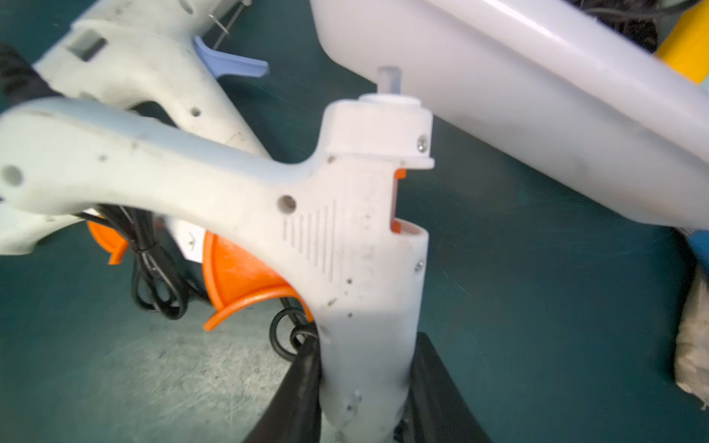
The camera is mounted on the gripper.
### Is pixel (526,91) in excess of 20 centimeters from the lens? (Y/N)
N

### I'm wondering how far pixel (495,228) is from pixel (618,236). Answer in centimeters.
About 13.0 centimeters.

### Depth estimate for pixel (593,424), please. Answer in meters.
0.222 meters, roughly.

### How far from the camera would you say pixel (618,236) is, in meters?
Maybe 0.240 meters.

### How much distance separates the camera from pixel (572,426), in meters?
Its depth is about 0.219 meters.

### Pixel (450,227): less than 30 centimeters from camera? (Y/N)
Y

